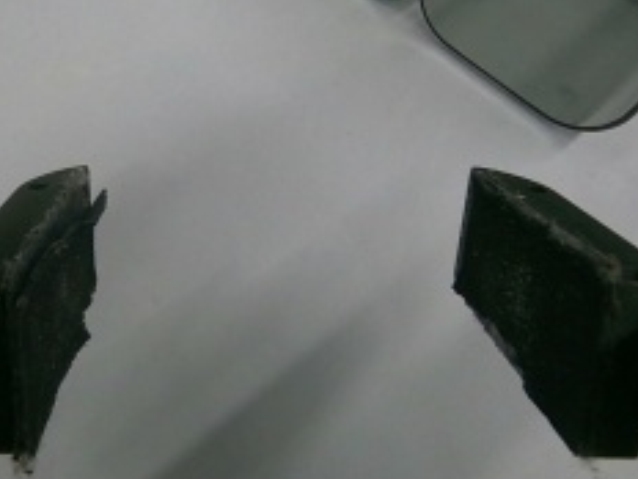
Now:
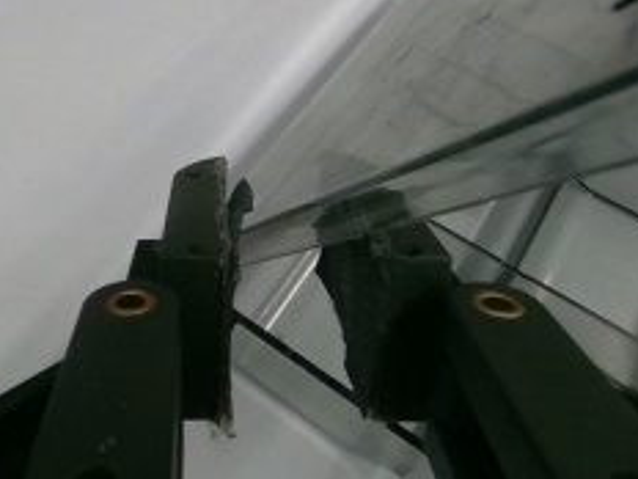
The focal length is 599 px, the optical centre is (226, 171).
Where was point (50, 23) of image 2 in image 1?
out of view
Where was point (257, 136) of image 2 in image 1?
out of view
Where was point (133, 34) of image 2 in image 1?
out of view
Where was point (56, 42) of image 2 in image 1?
out of view
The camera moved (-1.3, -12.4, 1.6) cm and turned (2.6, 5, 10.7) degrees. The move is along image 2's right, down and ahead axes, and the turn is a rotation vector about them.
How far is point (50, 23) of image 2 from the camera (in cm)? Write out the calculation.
In image 1: out of view, so can't triangulate
Depth by eye ≈ 25.5 cm
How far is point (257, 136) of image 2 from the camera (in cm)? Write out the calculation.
In image 1: out of view, so can't triangulate
Depth by eye ≈ 22.2 cm
